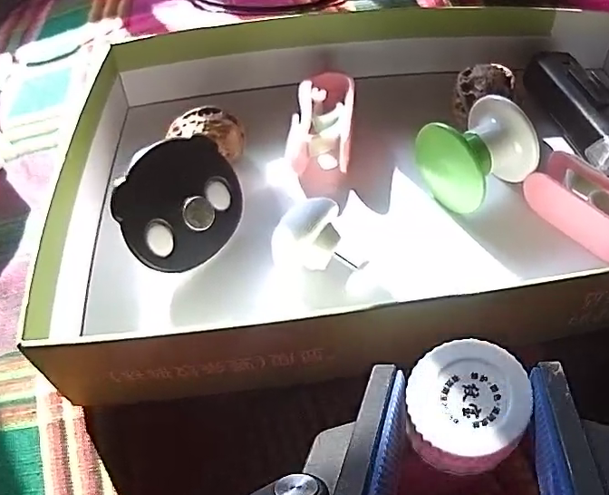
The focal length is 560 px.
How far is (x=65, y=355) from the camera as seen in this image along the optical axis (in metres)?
0.13

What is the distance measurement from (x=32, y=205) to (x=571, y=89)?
22.9cm

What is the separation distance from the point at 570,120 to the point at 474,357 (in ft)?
0.45

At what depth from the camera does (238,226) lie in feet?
0.64

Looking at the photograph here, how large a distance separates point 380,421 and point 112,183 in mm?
157

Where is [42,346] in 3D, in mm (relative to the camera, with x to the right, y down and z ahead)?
(-68, 24, 130)

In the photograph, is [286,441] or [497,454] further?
[286,441]

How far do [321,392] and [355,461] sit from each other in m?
0.07

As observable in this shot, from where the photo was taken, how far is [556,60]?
0.709ft

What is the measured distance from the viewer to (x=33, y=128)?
0.25 metres

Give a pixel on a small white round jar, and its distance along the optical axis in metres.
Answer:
[468,415], 0.104 metres

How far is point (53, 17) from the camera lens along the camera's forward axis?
0.33 m

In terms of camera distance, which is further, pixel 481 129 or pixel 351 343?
pixel 481 129

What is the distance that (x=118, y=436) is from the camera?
154 millimetres

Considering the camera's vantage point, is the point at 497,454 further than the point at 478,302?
No

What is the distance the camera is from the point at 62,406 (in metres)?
0.16

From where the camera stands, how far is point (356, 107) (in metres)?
0.23

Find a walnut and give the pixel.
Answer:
(207, 130)

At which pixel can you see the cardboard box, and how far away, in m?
(321,347), 0.140 m

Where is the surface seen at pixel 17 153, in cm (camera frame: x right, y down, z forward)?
(-13.9, -4.2, 23.8)
